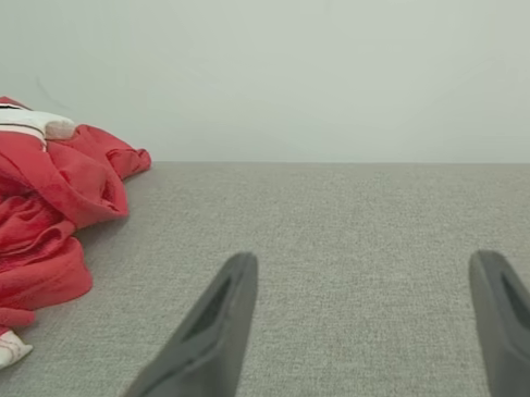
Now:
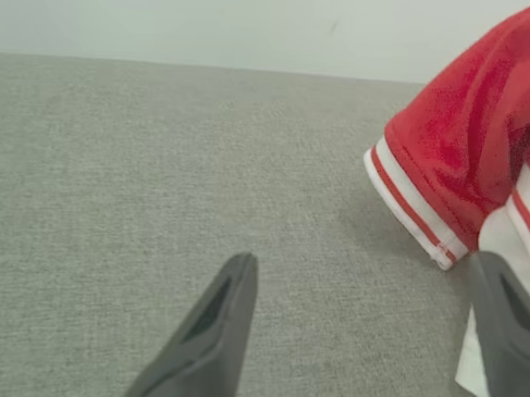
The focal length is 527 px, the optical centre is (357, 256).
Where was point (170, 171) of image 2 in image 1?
[466, 281]
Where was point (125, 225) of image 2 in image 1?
[441, 337]
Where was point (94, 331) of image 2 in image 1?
out of view
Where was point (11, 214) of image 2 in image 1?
[347, 324]
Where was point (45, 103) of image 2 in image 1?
[347, 214]
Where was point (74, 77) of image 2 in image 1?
[363, 186]
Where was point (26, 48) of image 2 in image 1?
[300, 149]
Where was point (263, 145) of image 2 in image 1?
out of view
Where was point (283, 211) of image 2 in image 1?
out of view
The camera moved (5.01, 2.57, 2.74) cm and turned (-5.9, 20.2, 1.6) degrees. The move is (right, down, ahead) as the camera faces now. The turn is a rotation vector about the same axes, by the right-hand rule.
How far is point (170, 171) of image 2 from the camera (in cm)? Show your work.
Match in image 1: (466, 281)
Lens distortion: small
Corrected for the turn = (466, 281) rotated by (5.9, -20.2, -1.6) degrees = (278, 226)
Disparity in x = 278 - 170 = 108 px
Pixels from centre = 278 - 357 = -79 px
Depth = (focal length · move right - pixels from centre · move ahead) / disparity = (527 · 5.01 - (-79) · 2.74) / 108 = (2640.27 - (-216.46)) / 108 = 2856.73 / 108 = 26.5 cm
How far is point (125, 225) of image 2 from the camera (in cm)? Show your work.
Match in image 1: (441, 337)
Lens distortion: small
Corrected for the turn = (441, 337) rotated by (5.9, -20.2, -1.6) degrees = (255, 282)
Disparity in x = 255 - 125 = 130 px
Pixels from centre = 255 - 357 = -102 px
Depth = (focal length · move right - pixels from centre · move ahead) / disparity = (527 · 5.01 - (-102) · 2.74) / 130 = (2640.27 - (-279.48)) / 130 = 2919.75 / 130 = 22.5 cm
